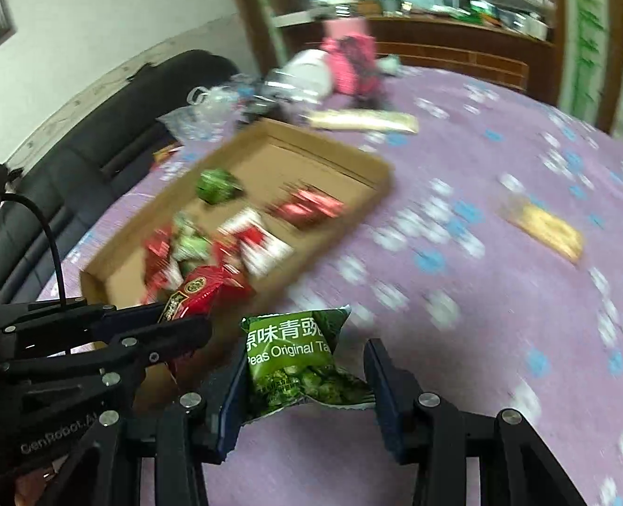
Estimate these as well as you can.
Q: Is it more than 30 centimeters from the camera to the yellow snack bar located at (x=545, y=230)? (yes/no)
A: No
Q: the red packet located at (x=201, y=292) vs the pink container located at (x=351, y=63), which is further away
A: The pink container is the more distant one.
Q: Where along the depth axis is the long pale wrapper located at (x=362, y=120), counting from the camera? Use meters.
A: Close to 0.348 meters.
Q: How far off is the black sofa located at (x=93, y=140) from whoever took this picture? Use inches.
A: I'd estimate 34.3 inches.
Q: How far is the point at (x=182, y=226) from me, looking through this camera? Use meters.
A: That's 0.267 meters.
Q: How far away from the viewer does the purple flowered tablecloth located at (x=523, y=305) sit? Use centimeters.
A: 17.4 centimeters from the camera.
